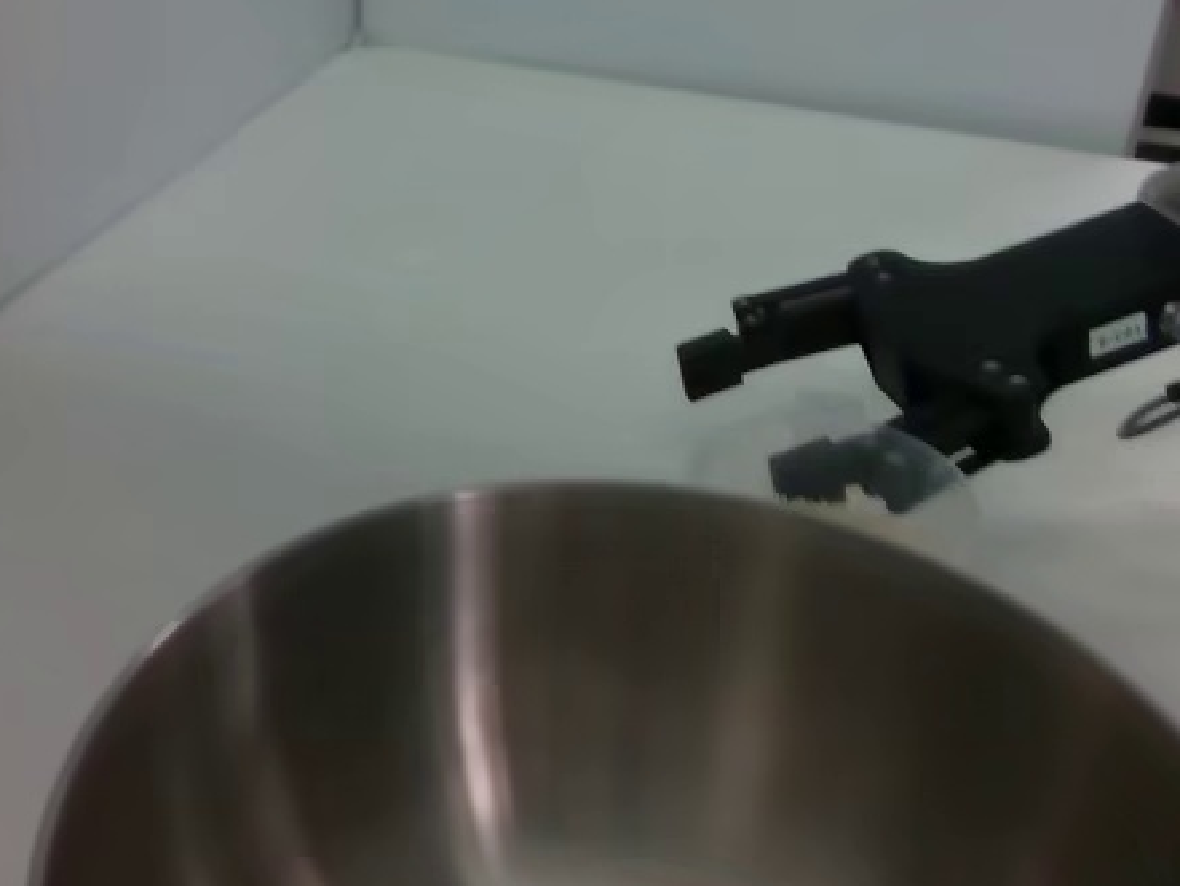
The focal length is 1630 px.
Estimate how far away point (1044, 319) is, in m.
0.452
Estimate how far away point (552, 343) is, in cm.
61.2
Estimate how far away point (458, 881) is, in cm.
38.7
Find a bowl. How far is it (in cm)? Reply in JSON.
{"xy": [624, 732], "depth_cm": 40.7}
